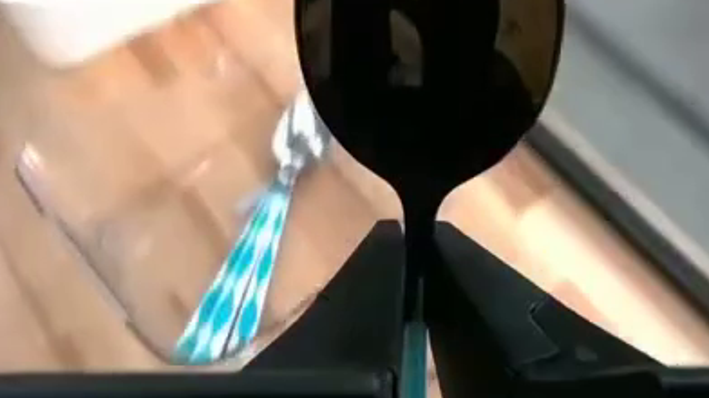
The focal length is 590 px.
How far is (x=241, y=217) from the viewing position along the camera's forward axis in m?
0.412

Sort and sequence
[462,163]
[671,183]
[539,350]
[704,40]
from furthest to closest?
[704,40] > [671,183] > [462,163] > [539,350]

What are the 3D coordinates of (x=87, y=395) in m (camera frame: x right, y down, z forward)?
(-0.015, 0.011, 0.034)

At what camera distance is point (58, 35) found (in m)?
0.429

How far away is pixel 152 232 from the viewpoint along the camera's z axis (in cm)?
40.2

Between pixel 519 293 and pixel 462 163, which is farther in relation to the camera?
pixel 462 163

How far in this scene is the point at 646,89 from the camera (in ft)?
5.422

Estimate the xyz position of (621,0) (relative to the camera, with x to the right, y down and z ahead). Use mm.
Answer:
(868, -643, 1837)

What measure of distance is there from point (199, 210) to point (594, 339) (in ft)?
1.216

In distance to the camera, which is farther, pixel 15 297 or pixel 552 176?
pixel 552 176

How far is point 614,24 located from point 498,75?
1938mm

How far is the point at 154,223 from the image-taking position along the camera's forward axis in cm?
40.5

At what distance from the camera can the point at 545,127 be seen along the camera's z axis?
0.455 m

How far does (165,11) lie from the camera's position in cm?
48.0

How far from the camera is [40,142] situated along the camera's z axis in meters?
0.428

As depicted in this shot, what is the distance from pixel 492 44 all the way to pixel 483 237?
0.341 metres

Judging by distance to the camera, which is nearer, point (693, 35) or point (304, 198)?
point (304, 198)

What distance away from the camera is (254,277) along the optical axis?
0.378 m

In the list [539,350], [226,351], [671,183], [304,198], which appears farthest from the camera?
[671,183]

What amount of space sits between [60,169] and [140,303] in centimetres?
12.0

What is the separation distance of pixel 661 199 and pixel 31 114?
145.1cm

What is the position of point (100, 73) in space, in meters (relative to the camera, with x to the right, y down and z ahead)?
(-0.201, -0.100, 0.463)

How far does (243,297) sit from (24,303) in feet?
0.442
